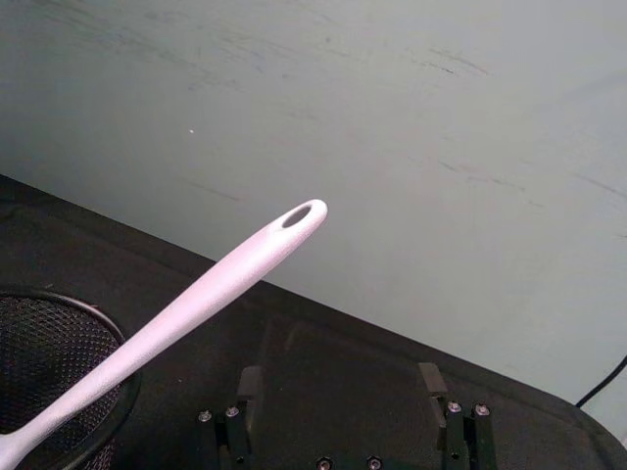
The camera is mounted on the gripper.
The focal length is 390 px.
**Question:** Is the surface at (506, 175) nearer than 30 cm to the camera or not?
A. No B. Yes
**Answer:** A

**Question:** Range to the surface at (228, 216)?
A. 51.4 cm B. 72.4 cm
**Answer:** B

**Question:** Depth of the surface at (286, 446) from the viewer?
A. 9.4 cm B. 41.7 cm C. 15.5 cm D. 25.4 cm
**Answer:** D

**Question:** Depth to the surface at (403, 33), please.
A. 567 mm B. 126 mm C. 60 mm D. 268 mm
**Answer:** A

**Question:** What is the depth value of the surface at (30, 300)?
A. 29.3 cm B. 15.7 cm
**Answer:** B

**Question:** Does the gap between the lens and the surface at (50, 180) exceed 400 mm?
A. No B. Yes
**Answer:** B

